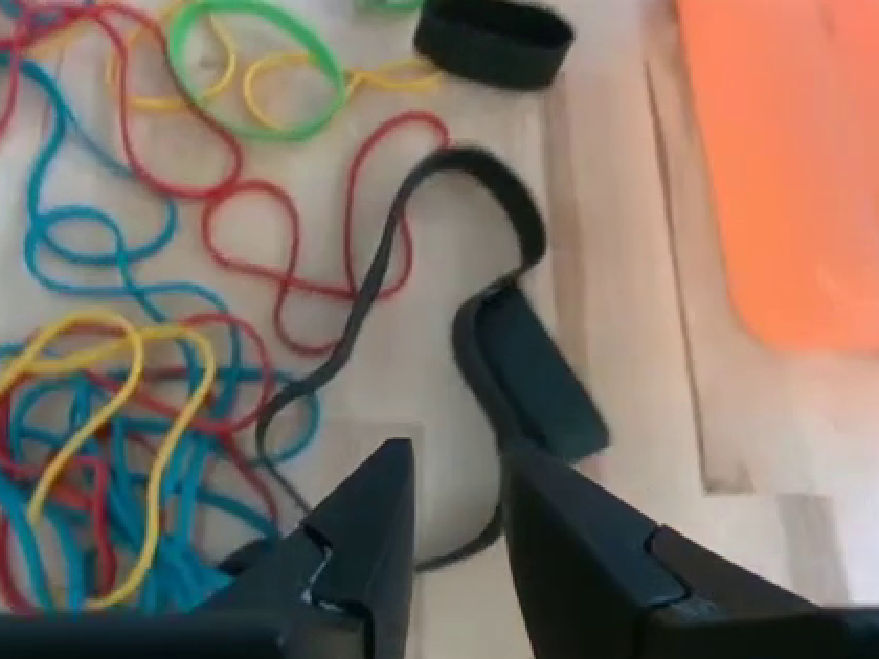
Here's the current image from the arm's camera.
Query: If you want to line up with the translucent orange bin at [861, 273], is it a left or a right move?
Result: Right.
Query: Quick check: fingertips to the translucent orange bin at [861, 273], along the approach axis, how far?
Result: 0.075 m.
